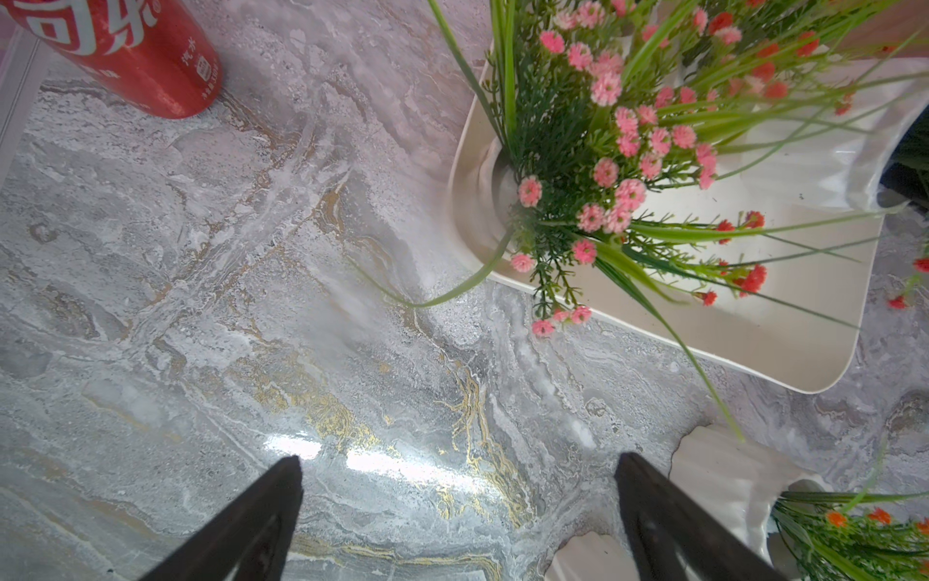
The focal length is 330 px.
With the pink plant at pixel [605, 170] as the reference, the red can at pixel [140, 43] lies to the left in the picture.
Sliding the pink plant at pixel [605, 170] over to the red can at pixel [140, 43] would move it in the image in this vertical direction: up.
